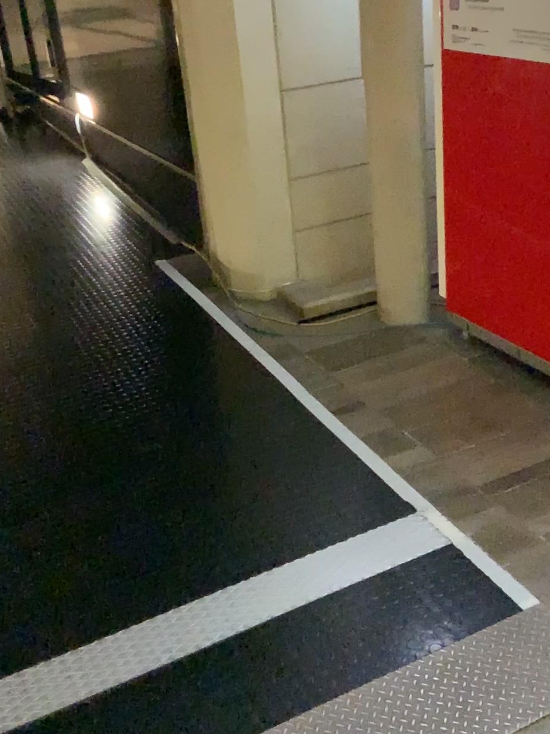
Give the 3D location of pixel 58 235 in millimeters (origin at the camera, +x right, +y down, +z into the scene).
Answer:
(-990, -600, 4394)

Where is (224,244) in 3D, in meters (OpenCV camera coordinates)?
(-0.21, -0.52, 4.08)

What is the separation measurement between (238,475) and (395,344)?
1068 mm

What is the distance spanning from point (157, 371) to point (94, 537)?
869 mm

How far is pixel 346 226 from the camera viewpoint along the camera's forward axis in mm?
4138

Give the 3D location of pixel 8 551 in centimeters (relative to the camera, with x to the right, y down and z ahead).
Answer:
(-68, 47, 251)

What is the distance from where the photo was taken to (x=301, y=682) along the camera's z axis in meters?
2.05

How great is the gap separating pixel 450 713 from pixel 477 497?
78 cm

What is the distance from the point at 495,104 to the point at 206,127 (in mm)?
1323

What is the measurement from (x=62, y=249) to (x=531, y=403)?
2.22m

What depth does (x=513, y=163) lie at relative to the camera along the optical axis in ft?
9.83

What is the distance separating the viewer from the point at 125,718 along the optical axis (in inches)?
79.1

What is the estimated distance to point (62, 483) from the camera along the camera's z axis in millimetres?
2756

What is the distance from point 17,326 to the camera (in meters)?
3.62

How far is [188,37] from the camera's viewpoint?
3739 millimetres

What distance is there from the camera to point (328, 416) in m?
3.01

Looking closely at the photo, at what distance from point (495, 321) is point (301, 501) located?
1.14m

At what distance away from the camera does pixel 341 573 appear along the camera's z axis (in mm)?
2337
